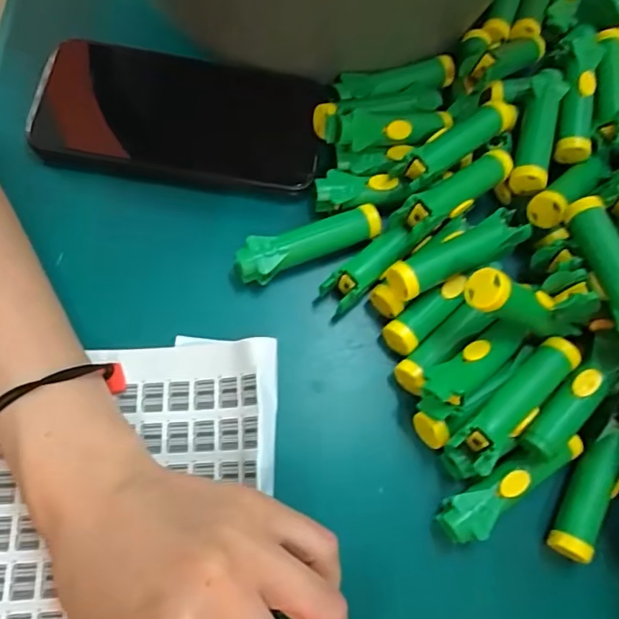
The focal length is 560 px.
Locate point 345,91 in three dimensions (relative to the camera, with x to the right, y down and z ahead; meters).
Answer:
(0.022, -0.129, 0.330)

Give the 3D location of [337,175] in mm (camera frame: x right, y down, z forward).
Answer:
(16, -75, 315)

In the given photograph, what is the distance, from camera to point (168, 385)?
280mm

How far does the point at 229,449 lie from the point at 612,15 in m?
0.363

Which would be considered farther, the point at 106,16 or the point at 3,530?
the point at 106,16

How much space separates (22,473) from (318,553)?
12.3 centimetres

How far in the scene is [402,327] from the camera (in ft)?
0.948

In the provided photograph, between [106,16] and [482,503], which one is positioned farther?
[106,16]

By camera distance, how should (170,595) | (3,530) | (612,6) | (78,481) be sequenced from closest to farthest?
(170,595), (78,481), (3,530), (612,6)

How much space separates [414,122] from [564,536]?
0.763 feet

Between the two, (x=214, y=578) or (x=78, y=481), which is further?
(x=78, y=481)

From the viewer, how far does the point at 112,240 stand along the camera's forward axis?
0.352 metres

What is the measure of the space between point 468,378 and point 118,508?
0.547ft

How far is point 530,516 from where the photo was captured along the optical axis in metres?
0.283

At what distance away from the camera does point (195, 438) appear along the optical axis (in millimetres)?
272

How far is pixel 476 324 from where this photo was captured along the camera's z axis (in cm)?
29.2

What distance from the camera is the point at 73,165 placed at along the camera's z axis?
1.031ft

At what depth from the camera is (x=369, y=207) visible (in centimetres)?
31.1

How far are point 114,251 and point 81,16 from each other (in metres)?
0.148

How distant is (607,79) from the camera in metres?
0.333

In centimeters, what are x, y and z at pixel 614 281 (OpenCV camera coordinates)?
(14.6, -1.3, 26.8)

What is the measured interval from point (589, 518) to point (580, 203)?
0.509 feet

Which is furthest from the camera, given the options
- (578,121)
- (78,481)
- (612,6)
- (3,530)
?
(612,6)
